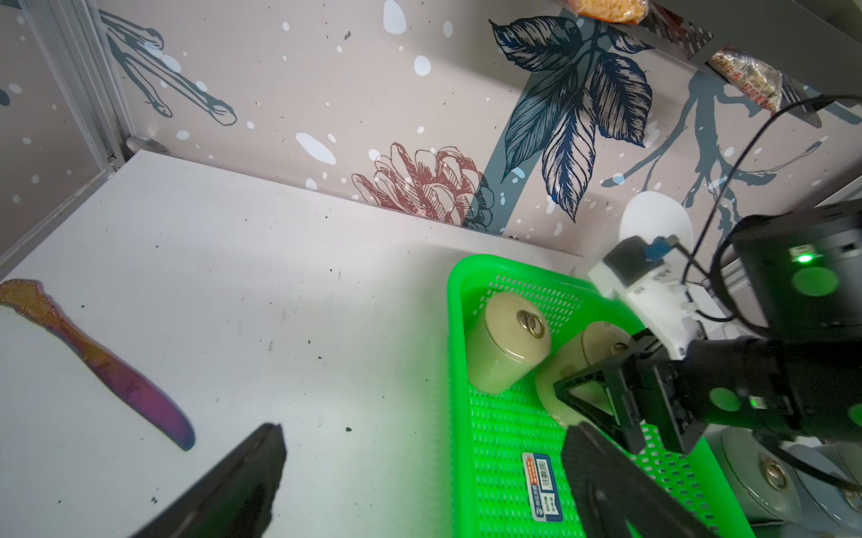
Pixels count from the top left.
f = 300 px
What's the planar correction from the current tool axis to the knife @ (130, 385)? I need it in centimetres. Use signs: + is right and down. -25.2, 11.6
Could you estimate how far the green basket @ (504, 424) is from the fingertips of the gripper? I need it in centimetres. 27.8
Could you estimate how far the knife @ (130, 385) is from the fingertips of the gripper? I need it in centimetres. 30.4
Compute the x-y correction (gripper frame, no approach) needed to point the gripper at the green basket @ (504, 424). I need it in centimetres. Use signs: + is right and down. 8.6, 21.1
